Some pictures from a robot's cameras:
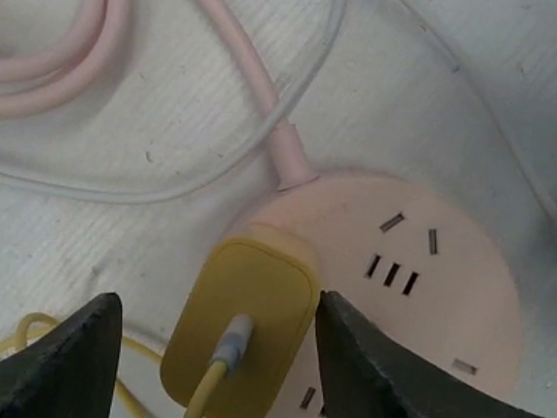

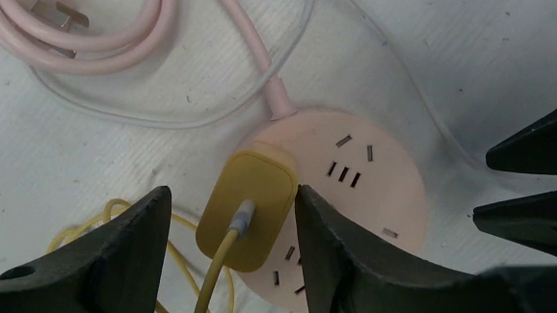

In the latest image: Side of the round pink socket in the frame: right.
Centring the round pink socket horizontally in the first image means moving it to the left.
